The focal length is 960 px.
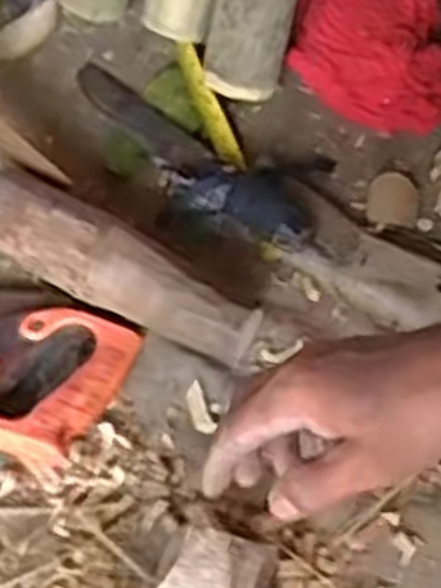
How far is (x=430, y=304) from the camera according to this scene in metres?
0.778

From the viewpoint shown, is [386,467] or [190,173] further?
[190,173]

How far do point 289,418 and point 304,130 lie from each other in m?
0.465

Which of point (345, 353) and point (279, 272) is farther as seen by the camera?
point (279, 272)

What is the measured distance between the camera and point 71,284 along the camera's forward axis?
76.1cm

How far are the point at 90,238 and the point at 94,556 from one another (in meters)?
0.222

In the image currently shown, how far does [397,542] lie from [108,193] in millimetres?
381

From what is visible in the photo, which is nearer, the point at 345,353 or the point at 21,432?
the point at 345,353

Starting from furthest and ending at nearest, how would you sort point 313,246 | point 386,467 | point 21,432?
1. point 313,246
2. point 21,432
3. point 386,467

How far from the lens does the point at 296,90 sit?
0.916 meters

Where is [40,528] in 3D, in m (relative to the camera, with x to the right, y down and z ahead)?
(-0.117, 0.152, 0.694)

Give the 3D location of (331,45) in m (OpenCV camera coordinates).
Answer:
(0.104, -0.235, 0.891)

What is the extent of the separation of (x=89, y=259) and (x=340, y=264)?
0.654 feet

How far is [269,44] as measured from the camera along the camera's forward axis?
0.849 metres

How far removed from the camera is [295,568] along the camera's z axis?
67.2 cm

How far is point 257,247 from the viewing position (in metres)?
0.807

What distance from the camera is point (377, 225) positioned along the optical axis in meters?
0.827

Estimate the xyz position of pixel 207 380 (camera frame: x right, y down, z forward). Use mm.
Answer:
(-8, 62, 745)

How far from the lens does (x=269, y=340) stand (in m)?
0.764

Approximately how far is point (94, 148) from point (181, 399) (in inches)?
10.38

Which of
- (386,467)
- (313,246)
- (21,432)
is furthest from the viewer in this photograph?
(313,246)

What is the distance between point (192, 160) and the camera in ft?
2.798

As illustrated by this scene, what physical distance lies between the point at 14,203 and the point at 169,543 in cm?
28.0
